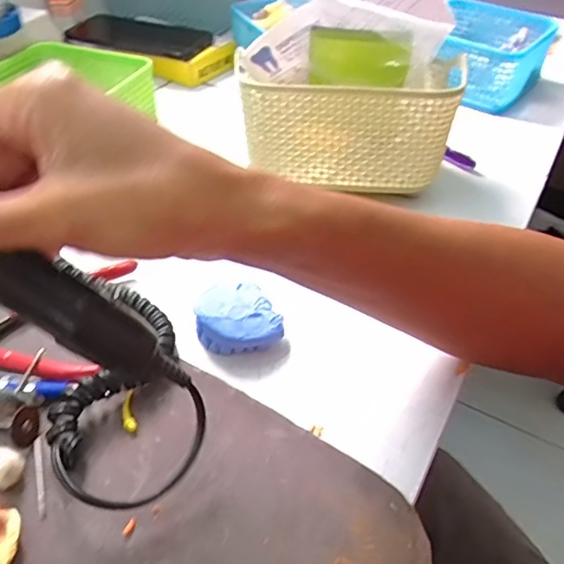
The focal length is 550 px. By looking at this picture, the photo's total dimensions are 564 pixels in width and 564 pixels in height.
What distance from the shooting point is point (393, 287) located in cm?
26.1

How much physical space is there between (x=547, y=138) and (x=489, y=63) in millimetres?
107

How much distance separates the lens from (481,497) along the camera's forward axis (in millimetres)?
589

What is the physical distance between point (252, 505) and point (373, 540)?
57mm

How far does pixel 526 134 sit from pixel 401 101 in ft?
0.881

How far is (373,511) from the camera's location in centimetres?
26.0

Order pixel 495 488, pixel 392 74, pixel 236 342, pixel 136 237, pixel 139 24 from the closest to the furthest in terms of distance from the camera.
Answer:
pixel 136 237
pixel 236 342
pixel 392 74
pixel 139 24
pixel 495 488

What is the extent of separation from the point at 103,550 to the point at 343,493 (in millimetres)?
112

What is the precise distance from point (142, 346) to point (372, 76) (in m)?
0.289

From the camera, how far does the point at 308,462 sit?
0.278 m

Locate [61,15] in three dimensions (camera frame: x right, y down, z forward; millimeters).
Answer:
(-258, -313, 627)

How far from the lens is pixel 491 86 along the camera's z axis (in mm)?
544

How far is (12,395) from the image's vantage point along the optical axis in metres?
0.277

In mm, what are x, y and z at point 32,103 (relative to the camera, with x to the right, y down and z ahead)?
(-90, -64, 193)

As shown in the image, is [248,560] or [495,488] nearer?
[248,560]

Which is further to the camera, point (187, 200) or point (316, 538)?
point (316, 538)

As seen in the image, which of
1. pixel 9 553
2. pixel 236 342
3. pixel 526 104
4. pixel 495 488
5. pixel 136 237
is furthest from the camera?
pixel 495 488

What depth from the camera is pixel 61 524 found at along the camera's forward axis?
250mm

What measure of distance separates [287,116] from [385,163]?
8.1 centimetres

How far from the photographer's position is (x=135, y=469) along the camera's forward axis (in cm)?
27.3

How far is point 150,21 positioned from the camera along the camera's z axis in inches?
25.51

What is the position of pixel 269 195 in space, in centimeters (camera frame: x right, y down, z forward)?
(-0.5, -3.5, 21.7)

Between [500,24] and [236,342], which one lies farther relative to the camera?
[500,24]
